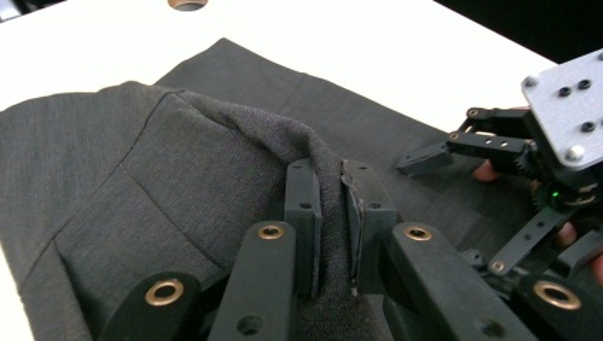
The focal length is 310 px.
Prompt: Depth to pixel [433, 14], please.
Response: The camera sees pixel [433, 14] at a depth of 39.0 centimetres.

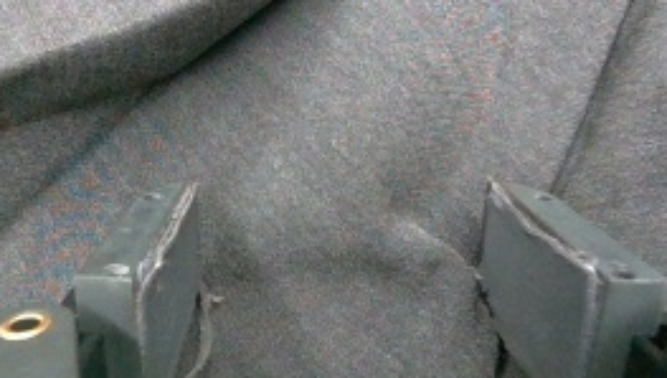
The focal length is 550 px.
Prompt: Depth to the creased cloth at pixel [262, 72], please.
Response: The camera sees the creased cloth at pixel [262, 72] at a depth of 13.2 centimetres.

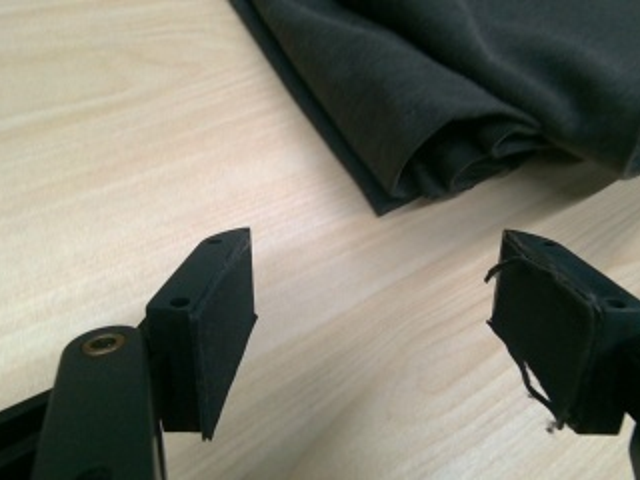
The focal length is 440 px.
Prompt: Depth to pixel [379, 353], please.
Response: The camera sees pixel [379, 353] at a depth of 14.1 centimetres.

